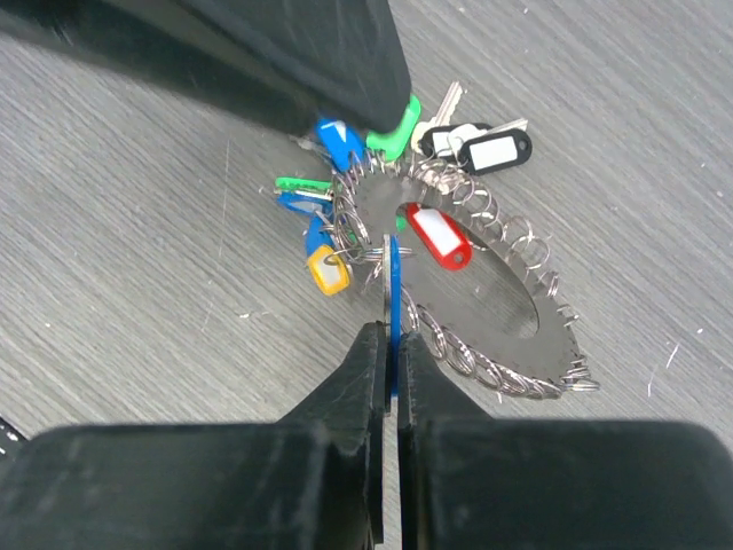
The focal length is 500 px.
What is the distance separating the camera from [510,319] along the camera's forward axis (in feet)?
0.933

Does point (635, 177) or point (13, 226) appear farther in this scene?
point (635, 177)

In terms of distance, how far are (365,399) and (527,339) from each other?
8.29 inches

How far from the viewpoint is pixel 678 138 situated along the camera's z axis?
0.307 metres

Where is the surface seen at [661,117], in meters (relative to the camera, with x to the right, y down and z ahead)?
(0.192, -0.103, 0.308)

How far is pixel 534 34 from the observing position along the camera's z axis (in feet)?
1.010

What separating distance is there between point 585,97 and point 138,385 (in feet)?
1.024

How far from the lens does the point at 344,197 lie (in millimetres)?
259

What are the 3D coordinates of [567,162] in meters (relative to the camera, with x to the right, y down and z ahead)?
(0.125, -0.070, 0.299)

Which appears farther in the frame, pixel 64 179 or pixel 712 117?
pixel 712 117

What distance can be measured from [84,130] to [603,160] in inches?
11.92

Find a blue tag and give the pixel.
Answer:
[395, 292]

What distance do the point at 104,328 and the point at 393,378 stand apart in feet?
0.692

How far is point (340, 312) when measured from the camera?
0.279m

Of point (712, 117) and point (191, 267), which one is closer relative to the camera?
point (191, 267)

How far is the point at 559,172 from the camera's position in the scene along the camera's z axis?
29.8cm

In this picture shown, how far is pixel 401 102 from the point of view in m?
0.105

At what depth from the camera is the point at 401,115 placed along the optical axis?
0.347 feet
